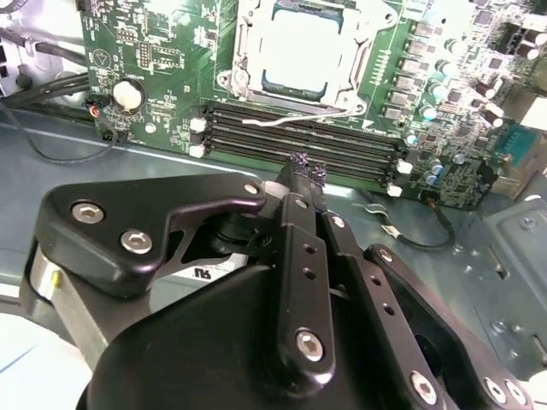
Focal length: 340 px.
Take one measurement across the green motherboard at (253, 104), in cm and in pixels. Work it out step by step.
Actual size ≈ 27.2 cm
Edge pixels: (111, 104), (502, 104)
Size in the image = 502 - 111 = 391 px
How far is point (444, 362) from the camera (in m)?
0.088
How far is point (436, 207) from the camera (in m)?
0.251
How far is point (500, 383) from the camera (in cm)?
7.9
